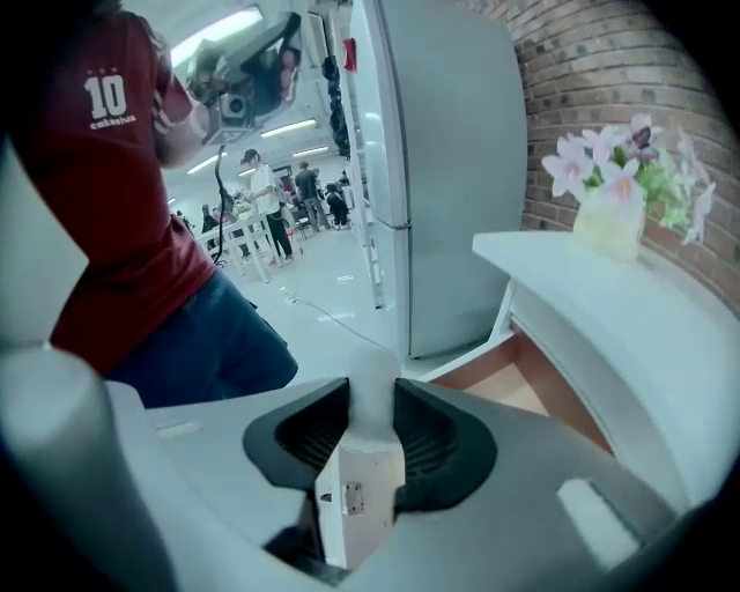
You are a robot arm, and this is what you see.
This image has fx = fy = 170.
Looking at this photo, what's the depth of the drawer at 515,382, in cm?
I'd estimate 23.6 centimeters.
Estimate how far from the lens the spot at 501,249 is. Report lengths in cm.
Estimated at 15.5 centimeters.
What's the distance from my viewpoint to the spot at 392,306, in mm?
Close to 766 millimeters.
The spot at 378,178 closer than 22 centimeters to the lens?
No
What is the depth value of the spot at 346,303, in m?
Maybe 1.445 meters.
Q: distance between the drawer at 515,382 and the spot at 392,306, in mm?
About 561 millimeters.
